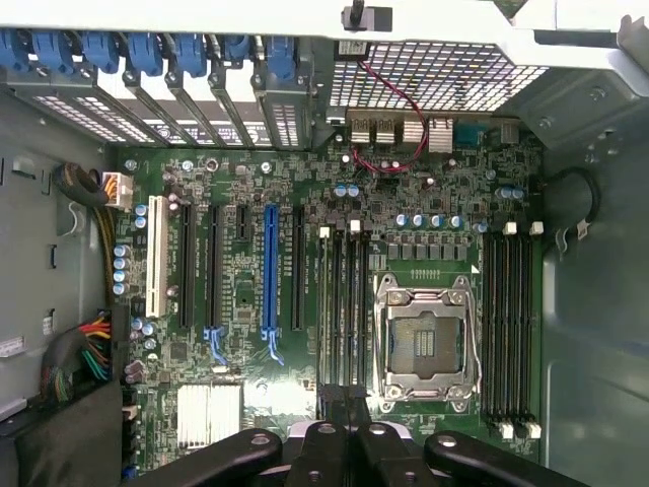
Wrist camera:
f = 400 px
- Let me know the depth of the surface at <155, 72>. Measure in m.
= 0.186
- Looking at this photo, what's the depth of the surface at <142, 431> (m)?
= 0.294
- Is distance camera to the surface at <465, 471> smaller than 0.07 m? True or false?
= false
